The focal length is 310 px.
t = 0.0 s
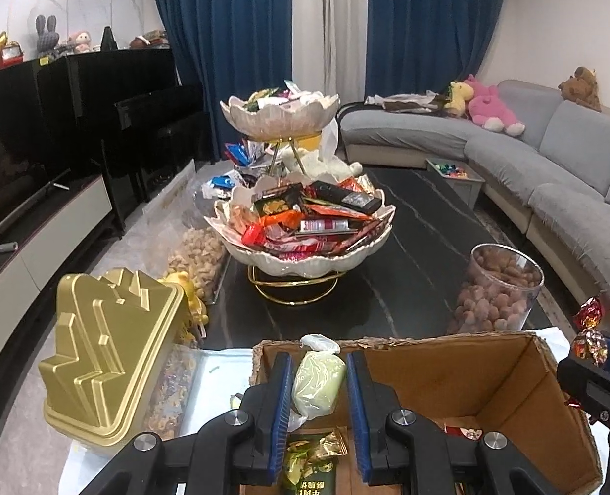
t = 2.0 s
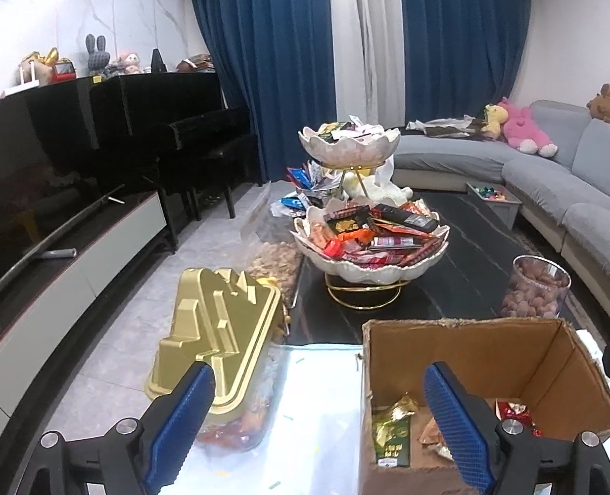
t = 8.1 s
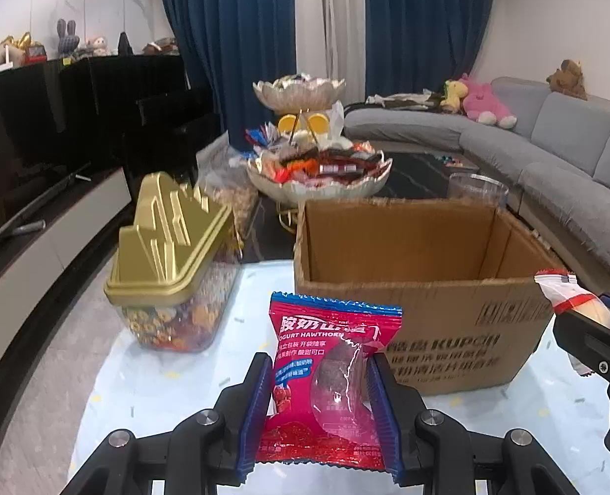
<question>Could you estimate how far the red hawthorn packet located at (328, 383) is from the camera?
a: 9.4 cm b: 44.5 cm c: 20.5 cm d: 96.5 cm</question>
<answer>a</answer>
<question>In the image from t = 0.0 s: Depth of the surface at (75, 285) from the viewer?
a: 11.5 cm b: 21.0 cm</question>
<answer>b</answer>
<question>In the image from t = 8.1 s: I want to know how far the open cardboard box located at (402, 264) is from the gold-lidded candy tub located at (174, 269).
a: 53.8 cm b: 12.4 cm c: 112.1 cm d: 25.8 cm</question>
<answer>d</answer>
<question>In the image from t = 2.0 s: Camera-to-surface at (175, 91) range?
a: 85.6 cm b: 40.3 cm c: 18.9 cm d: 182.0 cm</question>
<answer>d</answer>
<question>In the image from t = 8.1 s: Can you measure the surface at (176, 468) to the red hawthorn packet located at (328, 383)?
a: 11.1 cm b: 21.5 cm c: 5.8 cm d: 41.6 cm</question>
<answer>c</answer>
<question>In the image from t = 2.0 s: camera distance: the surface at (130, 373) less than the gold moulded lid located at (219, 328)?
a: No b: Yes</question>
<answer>a</answer>
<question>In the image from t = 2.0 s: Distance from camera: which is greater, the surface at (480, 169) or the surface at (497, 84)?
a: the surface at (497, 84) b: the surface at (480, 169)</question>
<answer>a</answer>
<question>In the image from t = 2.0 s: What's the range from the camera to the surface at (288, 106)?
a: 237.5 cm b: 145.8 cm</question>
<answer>a</answer>
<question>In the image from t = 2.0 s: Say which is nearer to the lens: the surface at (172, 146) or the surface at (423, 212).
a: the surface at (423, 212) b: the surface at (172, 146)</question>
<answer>a</answer>
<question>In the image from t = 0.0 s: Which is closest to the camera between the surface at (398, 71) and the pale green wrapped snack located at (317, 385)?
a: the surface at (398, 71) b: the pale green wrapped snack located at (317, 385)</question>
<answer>b</answer>
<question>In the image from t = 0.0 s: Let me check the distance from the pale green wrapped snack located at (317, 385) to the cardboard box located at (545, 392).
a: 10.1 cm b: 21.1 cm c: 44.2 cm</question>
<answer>b</answer>
